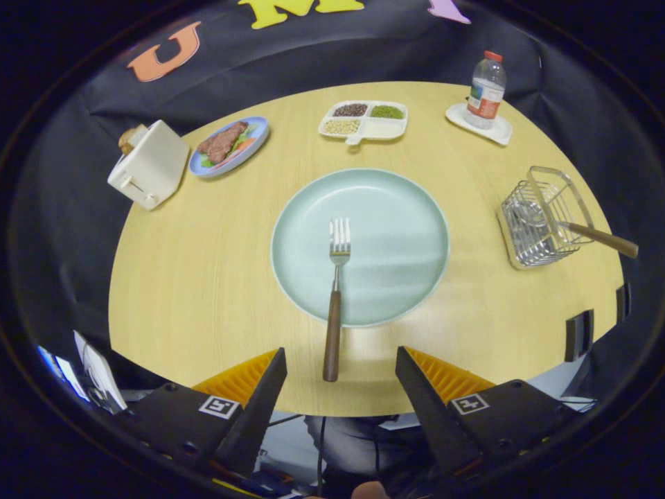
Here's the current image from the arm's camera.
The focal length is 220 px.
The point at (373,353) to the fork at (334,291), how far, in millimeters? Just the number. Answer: 89
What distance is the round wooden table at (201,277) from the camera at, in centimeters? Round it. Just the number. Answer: 29
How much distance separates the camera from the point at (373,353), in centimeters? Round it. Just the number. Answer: 21
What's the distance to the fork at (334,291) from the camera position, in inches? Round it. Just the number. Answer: 8
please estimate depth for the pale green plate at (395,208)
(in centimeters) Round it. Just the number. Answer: 26
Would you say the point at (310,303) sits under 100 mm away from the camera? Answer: no
